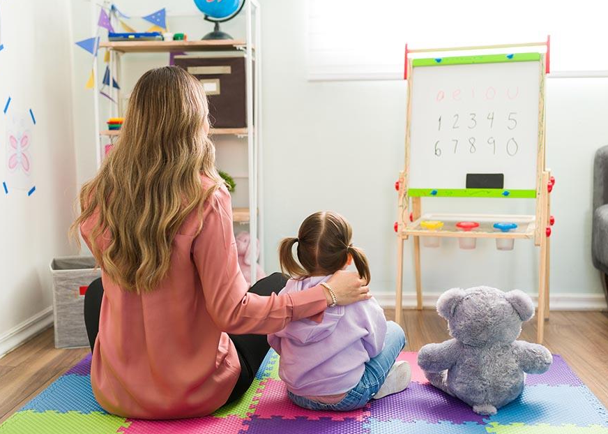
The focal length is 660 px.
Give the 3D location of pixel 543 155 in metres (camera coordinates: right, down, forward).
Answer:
(0.95, -0.25, 2.65)

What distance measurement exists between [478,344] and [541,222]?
3.13 ft

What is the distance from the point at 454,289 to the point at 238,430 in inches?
28.5

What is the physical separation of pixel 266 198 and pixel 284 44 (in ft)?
2.43

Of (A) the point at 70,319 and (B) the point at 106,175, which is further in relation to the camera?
(A) the point at 70,319

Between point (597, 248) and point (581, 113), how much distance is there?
618 millimetres

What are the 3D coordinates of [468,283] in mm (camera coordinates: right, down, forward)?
(790, 321, 3187)

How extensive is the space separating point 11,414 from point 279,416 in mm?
784

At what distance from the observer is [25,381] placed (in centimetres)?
217

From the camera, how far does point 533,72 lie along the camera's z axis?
2661 mm

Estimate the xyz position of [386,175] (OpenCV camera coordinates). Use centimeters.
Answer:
(40, -20, 316)

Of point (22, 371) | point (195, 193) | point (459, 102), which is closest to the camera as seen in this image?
point (195, 193)

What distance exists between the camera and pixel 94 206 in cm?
164

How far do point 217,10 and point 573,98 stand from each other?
1.65m

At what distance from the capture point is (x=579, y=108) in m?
3.04

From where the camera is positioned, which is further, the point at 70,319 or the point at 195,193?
the point at 70,319

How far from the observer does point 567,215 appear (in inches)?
123

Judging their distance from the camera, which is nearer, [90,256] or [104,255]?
[104,255]

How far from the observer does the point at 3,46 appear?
2531mm

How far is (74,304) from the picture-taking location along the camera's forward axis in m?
2.58

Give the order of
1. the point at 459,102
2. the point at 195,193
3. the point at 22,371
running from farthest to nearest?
the point at 459,102 → the point at 22,371 → the point at 195,193

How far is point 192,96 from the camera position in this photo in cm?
162

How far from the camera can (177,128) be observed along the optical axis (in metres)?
1.60
